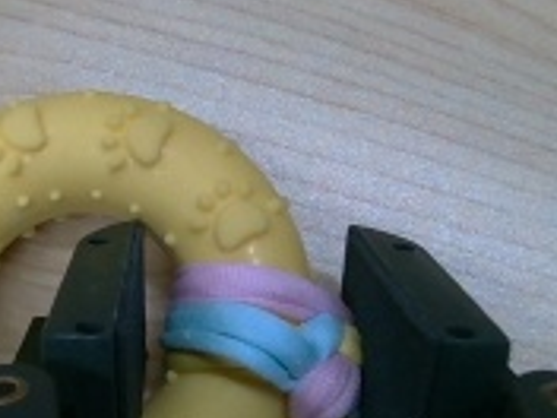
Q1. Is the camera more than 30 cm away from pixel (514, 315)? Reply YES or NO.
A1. NO

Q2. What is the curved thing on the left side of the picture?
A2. A yellow ring with raised paw prints

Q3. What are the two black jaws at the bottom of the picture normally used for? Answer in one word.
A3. Gripping

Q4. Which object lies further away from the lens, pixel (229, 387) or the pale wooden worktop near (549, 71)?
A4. The pale wooden worktop near (549, 71) is deeper.

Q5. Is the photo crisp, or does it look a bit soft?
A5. It looks a bit soft and grainy, with fine details blurred.

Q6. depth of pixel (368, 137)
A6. The camera is 12.4 cm from pixel (368, 137).

